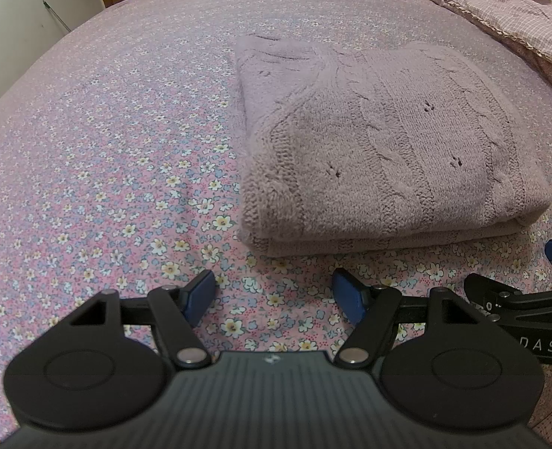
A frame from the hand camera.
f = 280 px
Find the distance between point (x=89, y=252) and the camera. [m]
0.165 meters from the camera.
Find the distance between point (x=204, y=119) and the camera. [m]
0.227 meters from the camera.
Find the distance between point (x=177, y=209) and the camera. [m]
0.178 meters from the camera.
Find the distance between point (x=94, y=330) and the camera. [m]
0.062 meters from the camera.
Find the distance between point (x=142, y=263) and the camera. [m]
0.159 meters from the camera.
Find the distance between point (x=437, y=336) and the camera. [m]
0.062 meters from the camera.
